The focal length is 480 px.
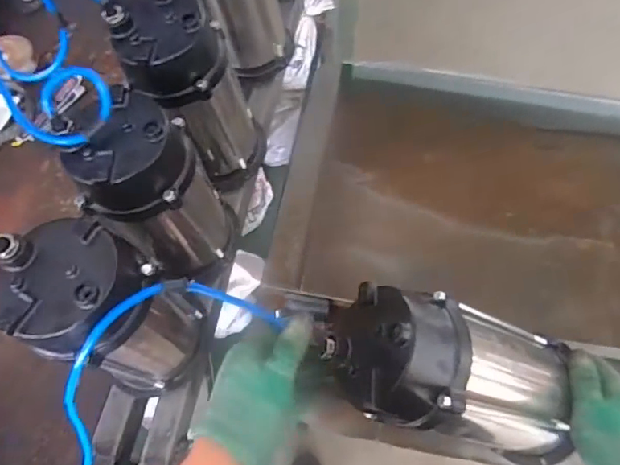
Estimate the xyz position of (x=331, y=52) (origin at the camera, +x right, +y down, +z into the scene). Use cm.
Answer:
(7.4, -60.9, 161.7)

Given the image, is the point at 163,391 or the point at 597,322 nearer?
the point at 163,391

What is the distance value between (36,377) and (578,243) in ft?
2.919

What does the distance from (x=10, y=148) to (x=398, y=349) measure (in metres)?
0.685

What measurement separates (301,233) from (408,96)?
1.103 feet

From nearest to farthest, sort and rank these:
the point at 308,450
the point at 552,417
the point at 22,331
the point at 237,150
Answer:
the point at 22,331
the point at 552,417
the point at 237,150
the point at 308,450

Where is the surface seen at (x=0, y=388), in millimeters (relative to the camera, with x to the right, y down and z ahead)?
(-387, 195, 615)

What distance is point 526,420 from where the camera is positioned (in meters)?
0.480

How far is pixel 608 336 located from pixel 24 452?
0.906m

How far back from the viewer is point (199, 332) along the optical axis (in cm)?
62.9

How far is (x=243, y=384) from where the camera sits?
1.249 feet

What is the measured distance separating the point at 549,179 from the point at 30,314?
2.678 feet

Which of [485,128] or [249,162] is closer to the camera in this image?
[249,162]

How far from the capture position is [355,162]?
2.909 feet

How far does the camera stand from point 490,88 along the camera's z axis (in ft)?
2.751

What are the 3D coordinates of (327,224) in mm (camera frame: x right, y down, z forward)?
(33, -14, 883)

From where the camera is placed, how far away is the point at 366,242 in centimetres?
87.3

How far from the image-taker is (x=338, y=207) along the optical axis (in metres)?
0.883

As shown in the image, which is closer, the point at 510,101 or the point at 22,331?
the point at 22,331

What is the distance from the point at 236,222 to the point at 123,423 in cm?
29.7

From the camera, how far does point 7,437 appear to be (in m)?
0.605

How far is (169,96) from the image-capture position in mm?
557

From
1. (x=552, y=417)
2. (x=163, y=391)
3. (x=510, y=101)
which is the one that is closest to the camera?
(x=552, y=417)
